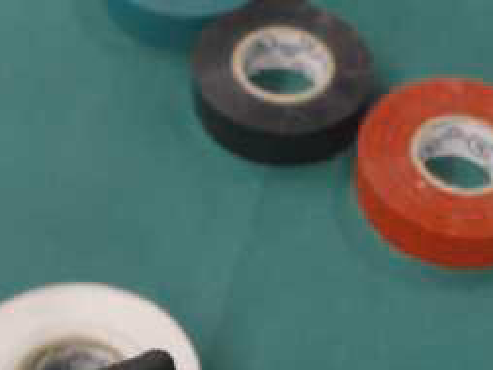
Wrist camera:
Prompt: I'd like to know the width of the black tape roll. [millimeters]
Response: Approx. 63 millimeters.

